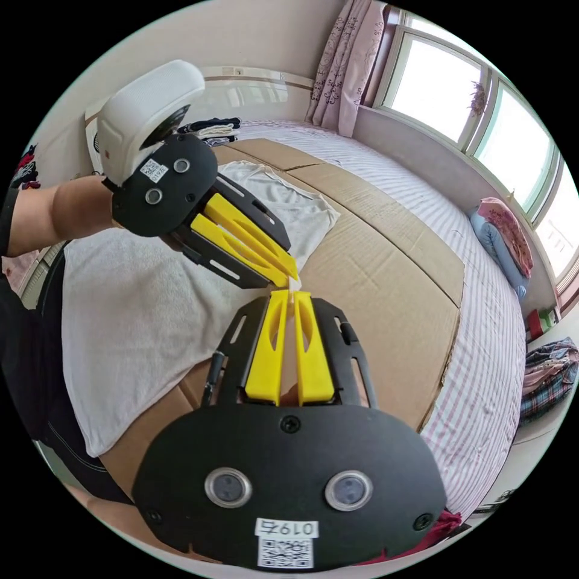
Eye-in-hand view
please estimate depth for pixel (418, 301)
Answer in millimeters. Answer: I'd estimate 357mm.
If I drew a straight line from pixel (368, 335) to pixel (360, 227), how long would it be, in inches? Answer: Around 13.5in, point to point.
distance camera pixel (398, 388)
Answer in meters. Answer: I'd estimate 0.247m.
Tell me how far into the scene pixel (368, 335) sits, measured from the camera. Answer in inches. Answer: It's 11.7in away.
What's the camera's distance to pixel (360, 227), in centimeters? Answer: Depth: 46.7cm.
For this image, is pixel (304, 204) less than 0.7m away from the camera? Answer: Yes
